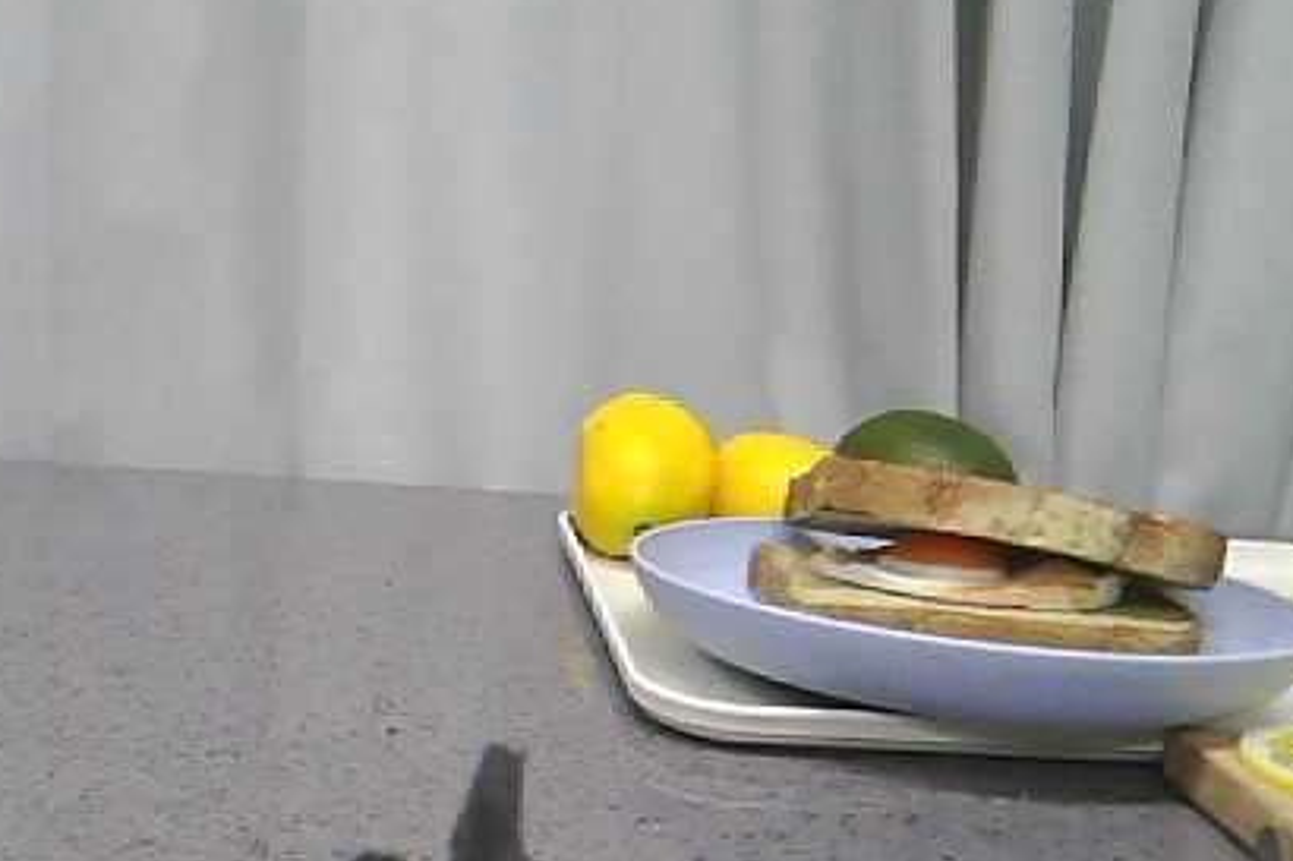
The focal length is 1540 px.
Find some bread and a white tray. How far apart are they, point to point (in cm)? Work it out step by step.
Bread: at (840, 496), depth ~ 50.7 cm
White tray: at (685, 689), depth ~ 50.4 cm
Offset across the image ~ 8.1 cm
Depth offset = 50.7 - 50.4 = 0.3 cm
Total distance = sqrt(offset across the image**2 + depth offset**2) = sqrt(8.1**2 + 0.3**2) = 8.1 cm
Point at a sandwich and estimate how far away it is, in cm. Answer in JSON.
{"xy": [909, 547], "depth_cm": 52.9}
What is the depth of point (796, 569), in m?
0.549
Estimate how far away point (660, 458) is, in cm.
64.0
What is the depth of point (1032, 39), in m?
0.733
